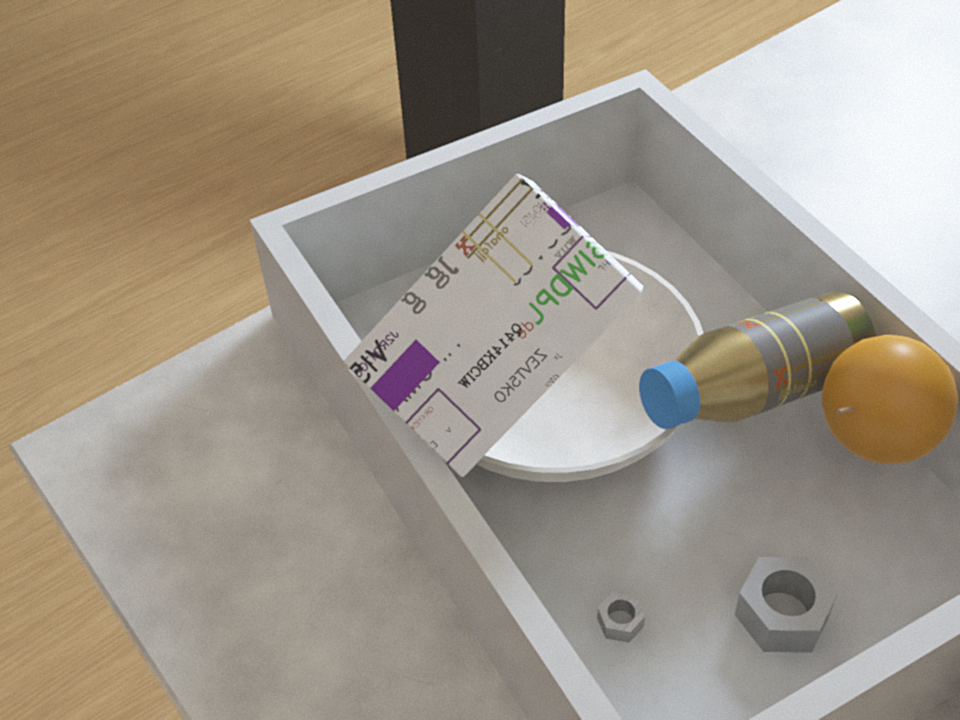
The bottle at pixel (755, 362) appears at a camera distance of 57.2 centimetres.
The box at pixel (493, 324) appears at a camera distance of 53.5 centimetres.
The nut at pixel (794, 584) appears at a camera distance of 57.3 centimetres.
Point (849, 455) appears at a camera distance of 63.4 centimetres.
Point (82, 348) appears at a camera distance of 182.7 centimetres.
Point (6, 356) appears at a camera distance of 182.2 centimetres.
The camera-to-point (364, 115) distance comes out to 218.2 centimetres.
